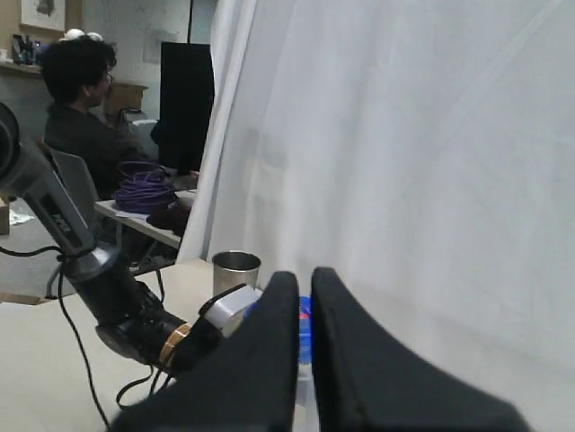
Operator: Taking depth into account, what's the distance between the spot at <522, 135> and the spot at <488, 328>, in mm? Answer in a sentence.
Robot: I get 310 mm.
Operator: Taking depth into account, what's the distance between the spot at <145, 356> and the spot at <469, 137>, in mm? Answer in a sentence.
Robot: I get 557 mm.
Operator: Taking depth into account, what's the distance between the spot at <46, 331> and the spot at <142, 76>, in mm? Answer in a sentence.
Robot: I get 4322 mm.
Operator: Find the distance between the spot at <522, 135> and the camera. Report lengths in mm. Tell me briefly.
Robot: 652 mm or so.
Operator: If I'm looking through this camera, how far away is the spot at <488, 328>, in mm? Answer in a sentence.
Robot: I'd estimate 723 mm.
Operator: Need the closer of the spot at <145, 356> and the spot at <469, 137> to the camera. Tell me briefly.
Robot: Closer: the spot at <145, 356>
